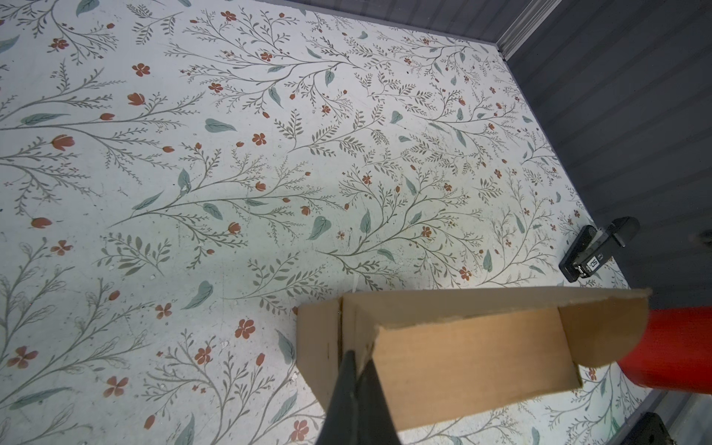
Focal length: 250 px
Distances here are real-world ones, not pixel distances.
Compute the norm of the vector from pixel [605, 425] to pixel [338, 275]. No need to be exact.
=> 416 millimetres
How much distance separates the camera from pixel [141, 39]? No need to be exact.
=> 290 millimetres
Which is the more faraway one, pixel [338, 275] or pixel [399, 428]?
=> Pixel [338, 275]
